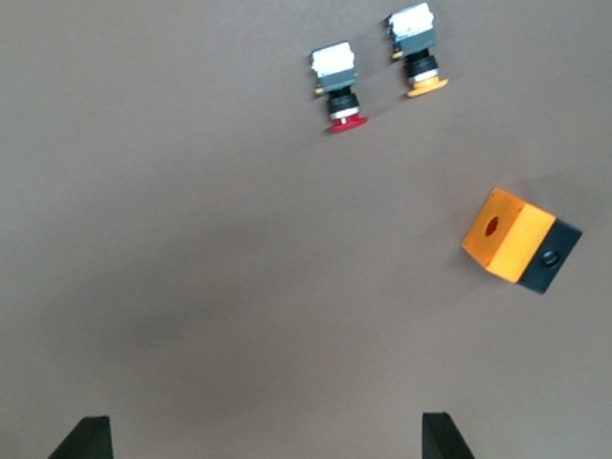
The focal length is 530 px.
Camera-to-orange block @ <514, 237> range?
(A) 97.5 centimeters (B) 48.5 centimeters (C) 12.0 centimeters (D) 24.1 centimeters
Answer: B
how far away is the point at <236, 274> from the camera in this shot
(A) 56.1 centimeters (B) 32.8 centimeters (C) 95.7 centimeters
Answer: A
Say whether the point at <442, 234> is located less than 30 centimeters from the camera that shot this.
(A) Yes (B) No
Answer: B
Depth to the point at <198, 36>, please.
(A) 6.2 centimeters (B) 12.3 centimeters (C) 24.6 centimeters (D) 49.0 centimeters
Answer: D
what is distance between the orange block @ <514, 237> and the point at <236, 274>
(A) 172.9 centimeters (B) 27.9 centimeters (C) 94.1 centimeters (D) 51.2 centimeters
Answer: B
